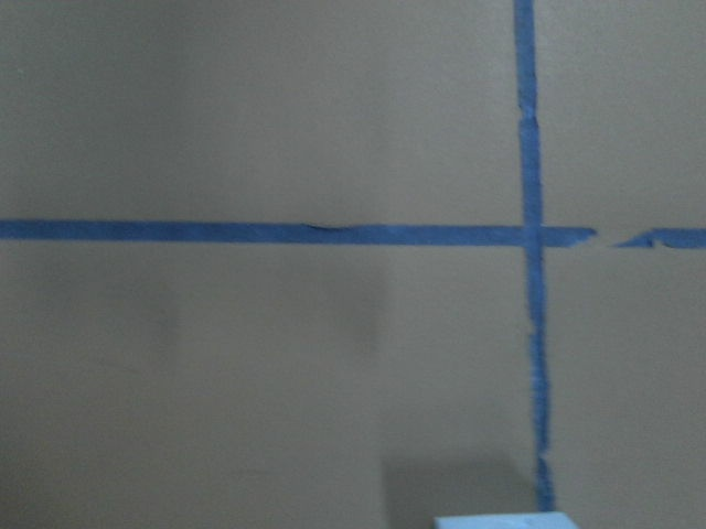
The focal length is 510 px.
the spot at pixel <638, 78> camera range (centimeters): 26
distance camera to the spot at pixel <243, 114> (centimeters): 26
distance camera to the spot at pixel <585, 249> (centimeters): 26
